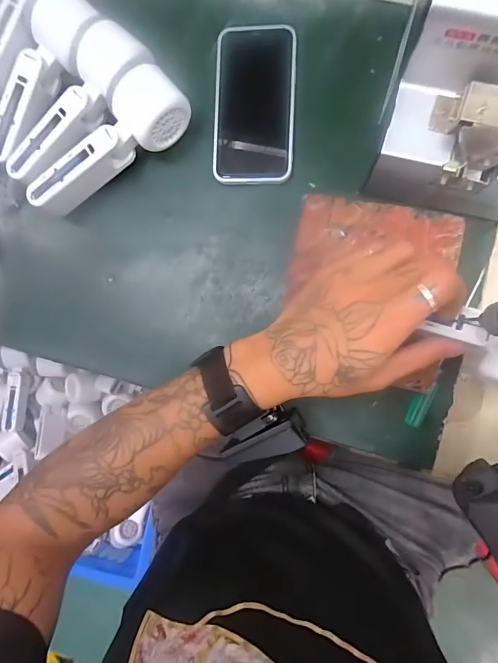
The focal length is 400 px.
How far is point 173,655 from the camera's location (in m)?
0.253

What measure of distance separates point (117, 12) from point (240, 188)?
0.206 meters

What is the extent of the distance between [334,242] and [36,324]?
293 millimetres

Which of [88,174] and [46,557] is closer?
[46,557]

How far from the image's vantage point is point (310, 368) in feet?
0.925

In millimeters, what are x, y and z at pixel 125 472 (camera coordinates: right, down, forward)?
(-92, 105, 301)

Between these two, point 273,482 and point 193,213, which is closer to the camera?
point 193,213

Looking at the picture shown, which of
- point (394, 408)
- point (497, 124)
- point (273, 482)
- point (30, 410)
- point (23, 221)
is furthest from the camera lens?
point (30, 410)

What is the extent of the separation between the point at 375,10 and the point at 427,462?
41.0 centimetres

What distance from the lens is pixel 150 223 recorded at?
0.395 m

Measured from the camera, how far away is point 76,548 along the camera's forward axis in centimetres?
31.0

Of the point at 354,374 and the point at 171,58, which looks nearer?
the point at 354,374

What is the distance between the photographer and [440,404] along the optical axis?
35.5 centimetres

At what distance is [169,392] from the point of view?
310 mm

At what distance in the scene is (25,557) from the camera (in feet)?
0.895

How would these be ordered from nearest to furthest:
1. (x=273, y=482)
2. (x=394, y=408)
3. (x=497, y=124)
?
(x=497, y=124)
(x=394, y=408)
(x=273, y=482)

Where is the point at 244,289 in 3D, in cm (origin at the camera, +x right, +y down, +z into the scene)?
(-0.4, -4.0, 38.4)

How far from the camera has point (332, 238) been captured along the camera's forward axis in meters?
0.337

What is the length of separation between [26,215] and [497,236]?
0.450 m

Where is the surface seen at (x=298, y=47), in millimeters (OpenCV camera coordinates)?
(46, -268, 379)

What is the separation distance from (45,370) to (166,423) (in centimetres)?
47.6

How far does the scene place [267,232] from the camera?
381 millimetres

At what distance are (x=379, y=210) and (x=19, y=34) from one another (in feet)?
1.166
